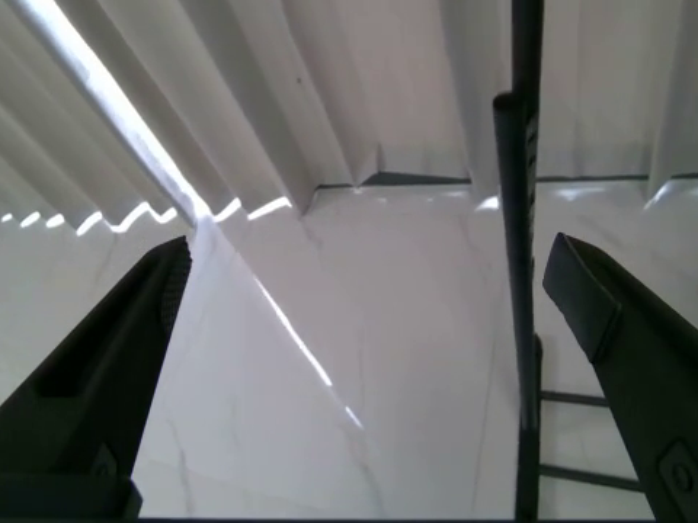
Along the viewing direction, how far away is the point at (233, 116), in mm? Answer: It's roughly 1263 millimetres from the lens.
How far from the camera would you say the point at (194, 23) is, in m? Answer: 1.036 metres from the camera.
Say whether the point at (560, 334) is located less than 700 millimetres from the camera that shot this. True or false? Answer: False
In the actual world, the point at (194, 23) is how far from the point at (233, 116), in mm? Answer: Estimated: 269 millimetres.
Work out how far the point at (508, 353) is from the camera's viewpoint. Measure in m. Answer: It's 1.004 metres away.
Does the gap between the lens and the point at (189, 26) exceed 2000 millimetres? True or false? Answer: False
